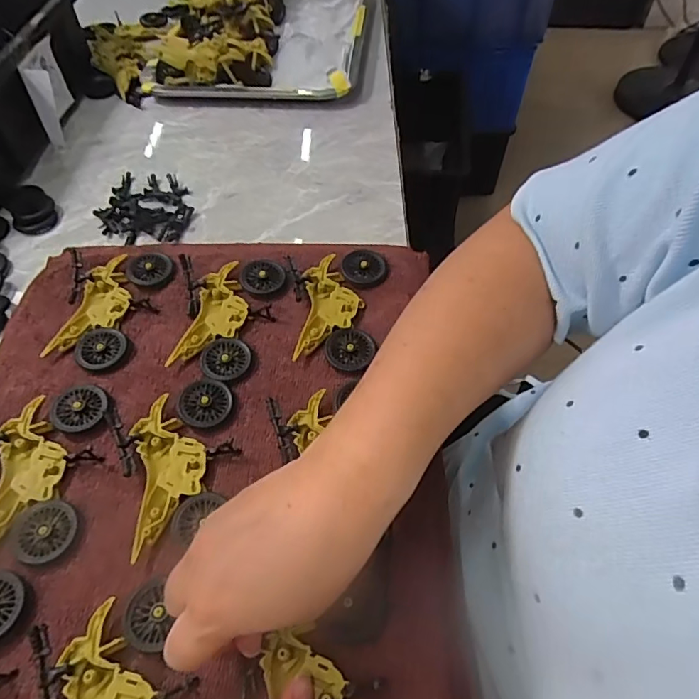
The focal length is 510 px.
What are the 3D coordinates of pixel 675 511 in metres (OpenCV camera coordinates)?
(0.119, 0.059, 0.187)

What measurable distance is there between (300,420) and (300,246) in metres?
0.186

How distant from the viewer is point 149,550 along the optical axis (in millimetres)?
299

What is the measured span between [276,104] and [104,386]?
1.330ft

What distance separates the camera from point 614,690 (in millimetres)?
195

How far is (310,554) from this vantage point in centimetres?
21.6

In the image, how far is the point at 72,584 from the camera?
291mm

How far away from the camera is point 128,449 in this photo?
327mm

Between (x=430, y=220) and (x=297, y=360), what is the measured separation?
2.709ft

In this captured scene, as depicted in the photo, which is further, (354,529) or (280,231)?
(280,231)

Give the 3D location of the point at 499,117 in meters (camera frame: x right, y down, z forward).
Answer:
(0.438, -0.675, 1.490)

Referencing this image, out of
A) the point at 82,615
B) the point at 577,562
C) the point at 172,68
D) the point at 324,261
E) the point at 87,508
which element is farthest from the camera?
the point at 172,68

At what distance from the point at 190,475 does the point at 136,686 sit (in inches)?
4.39

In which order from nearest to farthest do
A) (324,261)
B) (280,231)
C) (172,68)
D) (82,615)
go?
(82,615), (324,261), (280,231), (172,68)

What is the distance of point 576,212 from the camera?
26.8cm

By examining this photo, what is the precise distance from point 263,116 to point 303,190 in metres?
0.153

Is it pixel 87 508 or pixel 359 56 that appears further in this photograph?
pixel 359 56

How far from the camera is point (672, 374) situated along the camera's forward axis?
8.03 inches

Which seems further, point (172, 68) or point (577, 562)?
point (172, 68)

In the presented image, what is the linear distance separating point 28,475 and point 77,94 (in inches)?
20.35

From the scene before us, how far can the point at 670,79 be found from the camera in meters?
2.068

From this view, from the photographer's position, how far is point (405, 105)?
1485 millimetres

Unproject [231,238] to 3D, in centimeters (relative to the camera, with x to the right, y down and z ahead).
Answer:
(-11.0, -10.4, 47.7)
